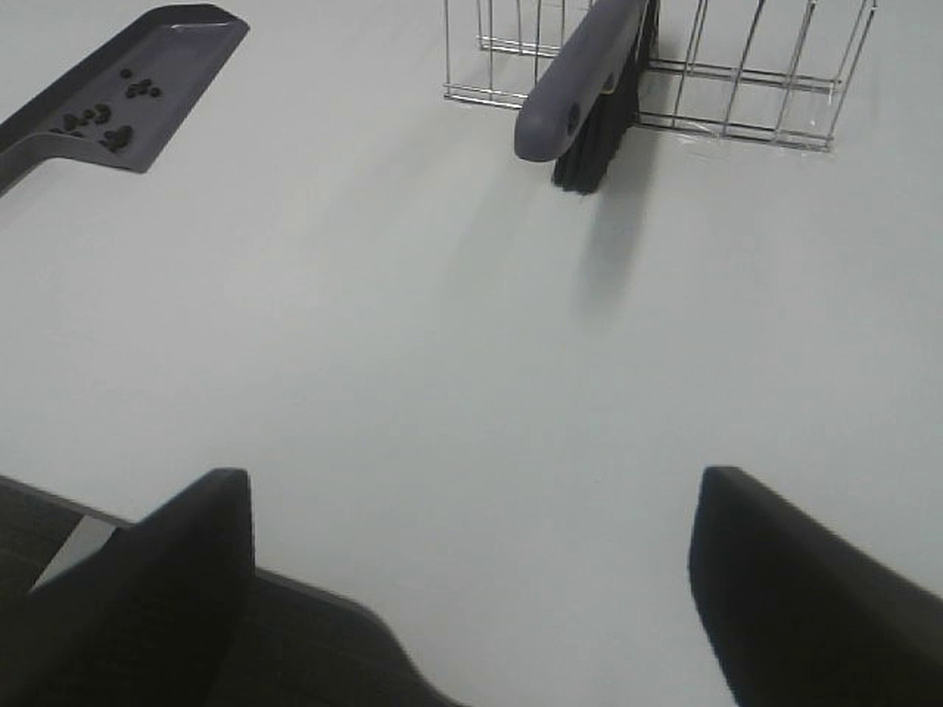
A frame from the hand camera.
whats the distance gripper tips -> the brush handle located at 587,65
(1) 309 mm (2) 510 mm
(1)
